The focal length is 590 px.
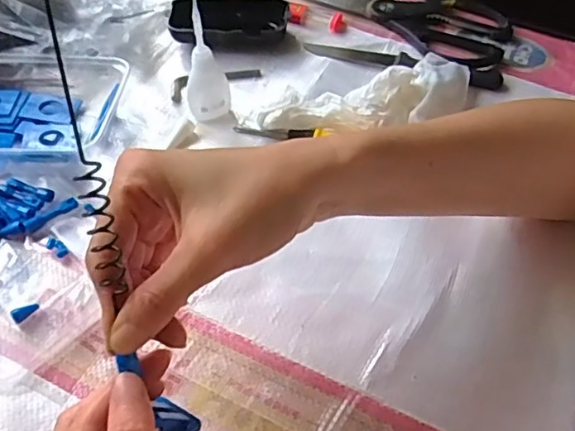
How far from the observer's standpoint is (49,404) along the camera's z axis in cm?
35.3

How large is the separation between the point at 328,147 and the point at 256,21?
313mm

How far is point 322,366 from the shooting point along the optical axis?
1.181ft

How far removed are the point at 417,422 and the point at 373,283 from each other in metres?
0.092

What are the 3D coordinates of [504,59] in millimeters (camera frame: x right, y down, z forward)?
(204, -146, 535)

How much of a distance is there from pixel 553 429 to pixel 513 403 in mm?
25

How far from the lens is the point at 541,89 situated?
0.513 meters

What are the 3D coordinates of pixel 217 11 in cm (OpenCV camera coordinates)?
(-6.6, -19.4, 54.9)

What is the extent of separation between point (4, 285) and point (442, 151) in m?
0.293

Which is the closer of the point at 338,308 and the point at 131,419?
the point at 131,419

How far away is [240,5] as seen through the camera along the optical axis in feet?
1.806

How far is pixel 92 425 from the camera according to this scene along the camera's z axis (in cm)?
27.0

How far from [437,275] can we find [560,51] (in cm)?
29.4

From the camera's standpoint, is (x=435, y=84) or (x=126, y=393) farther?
(x=435, y=84)

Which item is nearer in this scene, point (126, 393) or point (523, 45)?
point (126, 393)

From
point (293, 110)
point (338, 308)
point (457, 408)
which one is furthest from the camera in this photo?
point (293, 110)

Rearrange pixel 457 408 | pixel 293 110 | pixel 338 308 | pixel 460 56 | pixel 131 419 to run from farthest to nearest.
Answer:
pixel 460 56
pixel 293 110
pixel 338 308
pixel 457 408
pixel 131 419

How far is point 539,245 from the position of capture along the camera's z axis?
1.343ft

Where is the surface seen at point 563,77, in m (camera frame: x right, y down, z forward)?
(0.254, -0.127, 0.521)

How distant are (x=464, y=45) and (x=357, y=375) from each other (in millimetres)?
339

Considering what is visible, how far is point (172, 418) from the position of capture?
287 millimetres

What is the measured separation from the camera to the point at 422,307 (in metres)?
0.382

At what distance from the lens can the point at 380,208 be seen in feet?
1.079
